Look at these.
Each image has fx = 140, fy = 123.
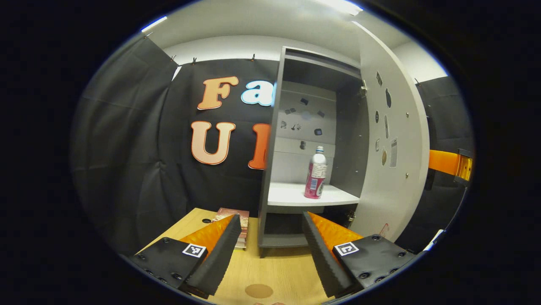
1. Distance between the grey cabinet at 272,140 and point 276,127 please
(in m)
Roughly 0.042 m in a straight line.
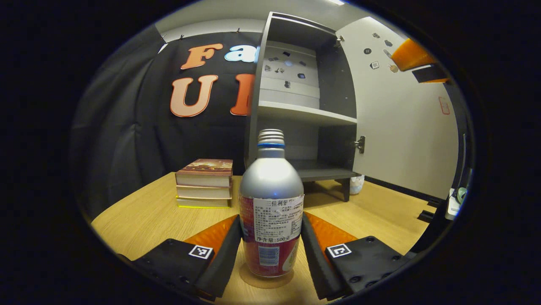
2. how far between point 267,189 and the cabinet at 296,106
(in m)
Somewhere around 0.281 m.
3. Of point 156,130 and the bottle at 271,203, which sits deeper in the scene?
Point 156,130, I'd say.
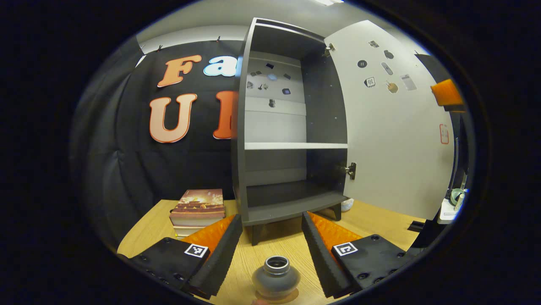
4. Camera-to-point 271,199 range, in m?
Close to 0.432 m.
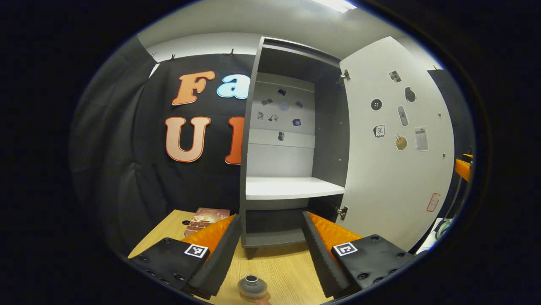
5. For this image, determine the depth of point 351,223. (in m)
About 0.334 m.
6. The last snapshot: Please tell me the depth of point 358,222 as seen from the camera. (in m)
Roughly 0.309 m from the viewpoint.
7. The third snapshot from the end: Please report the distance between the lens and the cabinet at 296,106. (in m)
Somewhere near 0.316 m.
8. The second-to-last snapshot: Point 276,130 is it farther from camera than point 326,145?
yes
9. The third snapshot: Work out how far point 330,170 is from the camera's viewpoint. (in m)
0.484 m.
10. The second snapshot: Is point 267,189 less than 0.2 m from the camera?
yes
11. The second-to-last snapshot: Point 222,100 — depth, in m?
Somewhere near 0.644 m.
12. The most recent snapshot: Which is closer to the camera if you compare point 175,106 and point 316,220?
Point 316,220.
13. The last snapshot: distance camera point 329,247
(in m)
Looks like 0.071 m.
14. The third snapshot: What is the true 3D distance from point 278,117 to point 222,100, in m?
Around 0.326 m.
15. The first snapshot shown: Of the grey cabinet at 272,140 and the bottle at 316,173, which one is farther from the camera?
The bottle is further.
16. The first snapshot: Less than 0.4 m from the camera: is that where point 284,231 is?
no
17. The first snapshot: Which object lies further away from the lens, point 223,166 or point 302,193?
It would be point 223,166.
